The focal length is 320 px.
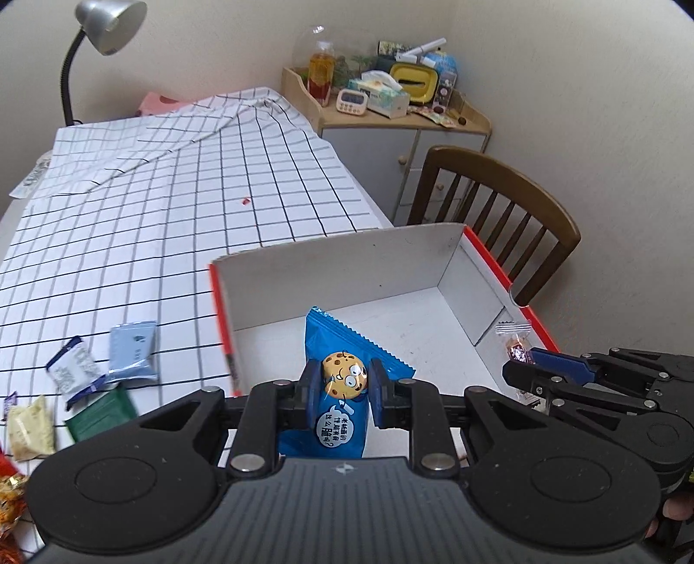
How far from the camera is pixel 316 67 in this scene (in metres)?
0.704

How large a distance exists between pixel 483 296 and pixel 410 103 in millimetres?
831

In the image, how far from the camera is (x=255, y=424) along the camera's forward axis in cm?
7.5

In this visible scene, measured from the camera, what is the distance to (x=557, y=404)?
0.418 ft

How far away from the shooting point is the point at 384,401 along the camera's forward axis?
0.103 meters

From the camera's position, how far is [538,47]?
0.629m

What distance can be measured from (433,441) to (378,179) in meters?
0.913

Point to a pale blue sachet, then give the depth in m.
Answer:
[132, 352], 0.287 m

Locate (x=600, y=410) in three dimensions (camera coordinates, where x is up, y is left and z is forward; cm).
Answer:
(-5.7, -12.0, 10.9)

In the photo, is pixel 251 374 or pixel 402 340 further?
pixel 402 340

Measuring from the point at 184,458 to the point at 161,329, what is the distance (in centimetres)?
32.9

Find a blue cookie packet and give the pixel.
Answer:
(342, 391)

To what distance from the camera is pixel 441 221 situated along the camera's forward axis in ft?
2.947

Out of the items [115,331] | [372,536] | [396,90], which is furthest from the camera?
[396,90]

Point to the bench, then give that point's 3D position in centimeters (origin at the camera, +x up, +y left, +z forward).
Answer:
(130, 225), at (10.3, 34.4, 43.5)

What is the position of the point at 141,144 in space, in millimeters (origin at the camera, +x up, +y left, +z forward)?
(339, 474, 598)

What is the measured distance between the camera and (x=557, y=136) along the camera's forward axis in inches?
27.87

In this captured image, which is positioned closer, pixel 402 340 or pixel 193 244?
pixel 402 340

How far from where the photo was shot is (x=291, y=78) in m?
0.776

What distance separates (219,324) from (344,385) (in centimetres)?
12.8
